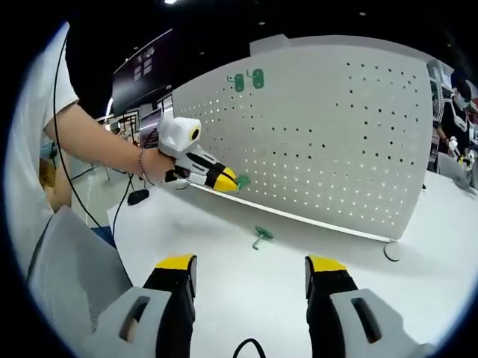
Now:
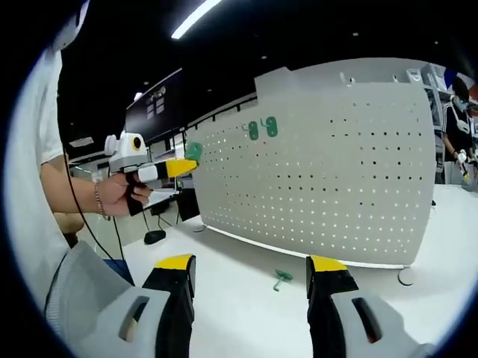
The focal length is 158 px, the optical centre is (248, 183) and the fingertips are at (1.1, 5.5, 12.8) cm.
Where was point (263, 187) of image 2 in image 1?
[248, 145]
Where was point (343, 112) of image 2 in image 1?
[338, 78]
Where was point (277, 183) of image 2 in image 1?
[263, 143]
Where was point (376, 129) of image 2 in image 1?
[371, 104]
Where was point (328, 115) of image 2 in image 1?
[320, 77]
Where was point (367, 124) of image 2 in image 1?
[362, 96]
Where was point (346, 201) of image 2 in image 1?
[334, 170]
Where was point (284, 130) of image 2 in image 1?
[271, 84]
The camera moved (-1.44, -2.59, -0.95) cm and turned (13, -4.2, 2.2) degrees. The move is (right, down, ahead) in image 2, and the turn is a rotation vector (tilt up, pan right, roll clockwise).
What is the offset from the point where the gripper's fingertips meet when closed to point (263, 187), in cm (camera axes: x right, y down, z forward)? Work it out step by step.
In image 1: (248, 145)
Lens distortion: small
Without the rotation = (248, 145) rotated by (-13, 4.2, -2.2) degrees = (259, 181)
Shift in y = 181 - 187 = -6 px, too small to triangulate
Depth: about 38.5 cm
Right of the camera = (x - centre x) * depth / focal length = (263 - 248) * 38.5 / 158 = 3.7 cm
Down from the camera = (y - centre y) * depth / focal length = (187 - 183) * 38.5 / 158 = 1.0 cm
From the fingertips = (right, down, depth) - fingertips = (3.7, 1.0, 38.5) - (1.1, 5.5, 12.8) = (2.6, -4.5, 25.7) cm
Between the fingers? no
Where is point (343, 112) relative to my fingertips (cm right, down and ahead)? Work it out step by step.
In image 1: (338, 78)
Lens distortion: too large to triangulate
Depth: about 22.7 cm
Right of the camera: about 17.3 cm
Down from the camera: about -12.9 cm
From the fingertips = (right, down, depth) - fingertips = (17.3, -12.9, 22.7) - (1.1, 5.5, 12.8) = (16.2, -18.4, 9.9) cm
Between the fingers? no
